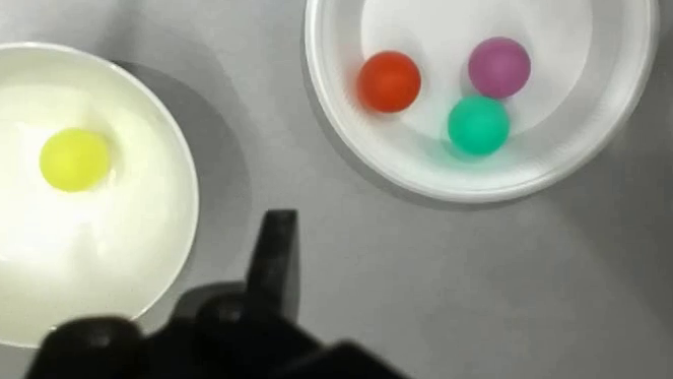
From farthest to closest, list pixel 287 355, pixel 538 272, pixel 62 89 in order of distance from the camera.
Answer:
pixel 538 272 > pixel 62 89 > pixel 287 355

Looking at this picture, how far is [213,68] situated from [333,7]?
88 millimetres

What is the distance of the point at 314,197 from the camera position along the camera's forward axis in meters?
0.513

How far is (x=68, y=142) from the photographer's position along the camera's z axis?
0.449 metres

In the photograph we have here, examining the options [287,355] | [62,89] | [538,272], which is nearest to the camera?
[287,355]

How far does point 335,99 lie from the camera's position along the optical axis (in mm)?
478

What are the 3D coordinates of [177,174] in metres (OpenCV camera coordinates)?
(-0.099, -0.010, 0.464)

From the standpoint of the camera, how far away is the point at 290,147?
0.502 m

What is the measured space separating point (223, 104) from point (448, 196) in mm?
160

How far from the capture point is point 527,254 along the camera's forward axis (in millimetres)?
535

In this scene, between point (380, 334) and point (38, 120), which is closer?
point (38, 120)

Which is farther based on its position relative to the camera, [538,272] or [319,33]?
[538,272]

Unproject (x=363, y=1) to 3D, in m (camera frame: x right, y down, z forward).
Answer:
(0.018, -0.122, 0.474)

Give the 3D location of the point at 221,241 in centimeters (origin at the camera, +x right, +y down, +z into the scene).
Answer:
(-7.9, 3.5, 51.7)

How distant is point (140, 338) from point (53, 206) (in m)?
0.404

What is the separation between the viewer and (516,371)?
1.845 ft

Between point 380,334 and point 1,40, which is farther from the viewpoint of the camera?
point 380,334

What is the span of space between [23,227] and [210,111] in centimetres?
13.9

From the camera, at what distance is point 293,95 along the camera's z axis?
1.615ft

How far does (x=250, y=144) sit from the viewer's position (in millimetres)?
499

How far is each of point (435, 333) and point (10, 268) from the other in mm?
292

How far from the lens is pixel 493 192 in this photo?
19.31 inches

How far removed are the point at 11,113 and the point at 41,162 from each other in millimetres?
42
